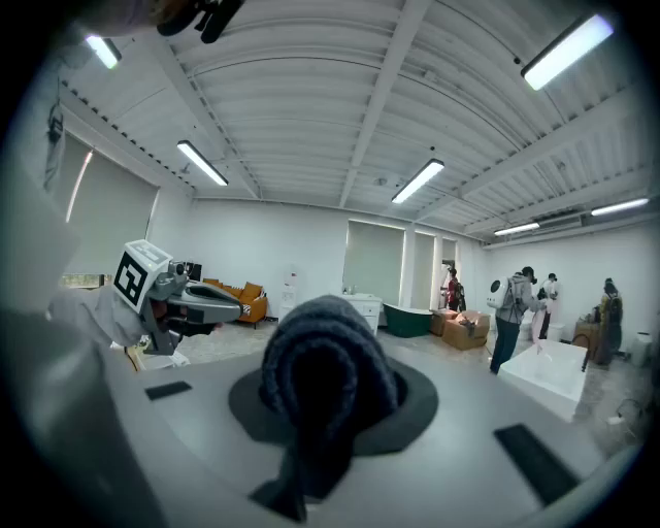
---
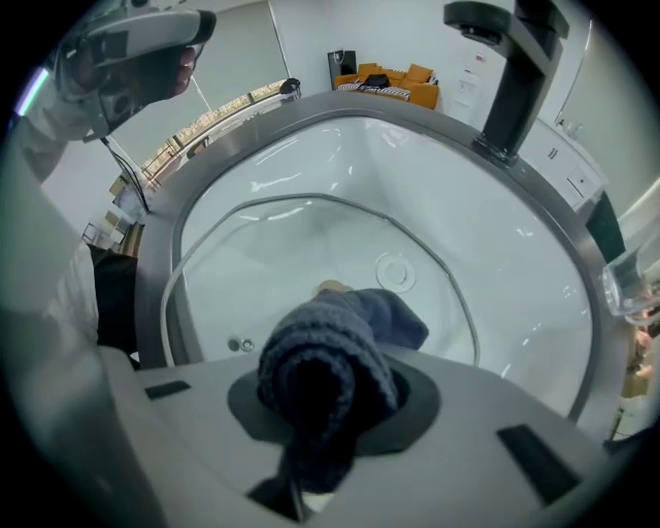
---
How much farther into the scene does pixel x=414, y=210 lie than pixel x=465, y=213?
0.2 feet.
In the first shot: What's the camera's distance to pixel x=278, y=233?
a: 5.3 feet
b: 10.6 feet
b
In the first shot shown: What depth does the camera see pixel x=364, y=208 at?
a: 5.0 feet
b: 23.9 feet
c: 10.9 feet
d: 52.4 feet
c
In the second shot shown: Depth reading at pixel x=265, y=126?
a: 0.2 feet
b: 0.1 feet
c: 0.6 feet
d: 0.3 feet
c
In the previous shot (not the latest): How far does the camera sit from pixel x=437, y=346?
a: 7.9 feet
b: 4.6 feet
a
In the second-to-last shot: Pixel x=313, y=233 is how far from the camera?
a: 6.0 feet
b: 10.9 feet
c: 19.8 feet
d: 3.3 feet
b
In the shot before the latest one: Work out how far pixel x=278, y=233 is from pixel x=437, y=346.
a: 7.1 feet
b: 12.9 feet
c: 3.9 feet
b
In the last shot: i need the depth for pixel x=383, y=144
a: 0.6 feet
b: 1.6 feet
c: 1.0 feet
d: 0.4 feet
a
